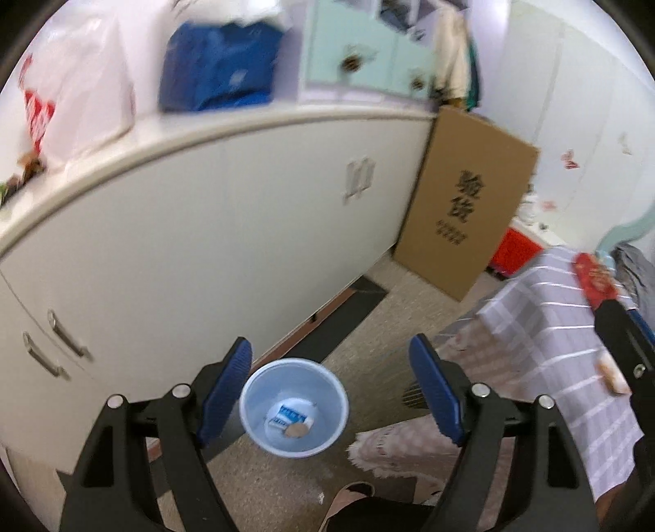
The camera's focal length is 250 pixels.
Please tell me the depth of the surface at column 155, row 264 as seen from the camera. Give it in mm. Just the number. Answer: 319
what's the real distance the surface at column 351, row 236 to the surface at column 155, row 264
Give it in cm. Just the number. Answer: 61.4
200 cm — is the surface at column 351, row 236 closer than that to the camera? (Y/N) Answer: Y.
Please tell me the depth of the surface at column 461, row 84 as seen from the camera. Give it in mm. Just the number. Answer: 765
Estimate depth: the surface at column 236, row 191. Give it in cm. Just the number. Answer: 37.7
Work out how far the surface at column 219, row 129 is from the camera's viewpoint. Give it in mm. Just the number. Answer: 288
